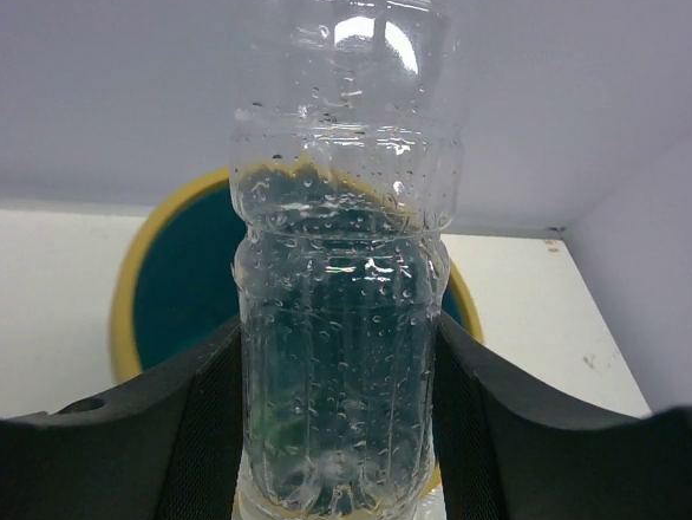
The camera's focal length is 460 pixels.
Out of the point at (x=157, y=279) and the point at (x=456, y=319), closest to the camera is the point at (x=157, y=279).
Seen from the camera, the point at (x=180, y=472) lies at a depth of 10.2 centimeters.
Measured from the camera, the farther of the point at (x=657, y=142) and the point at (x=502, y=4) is the point at (x=657, y=142).
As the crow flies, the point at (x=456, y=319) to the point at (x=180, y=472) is 27.9 centimeters.
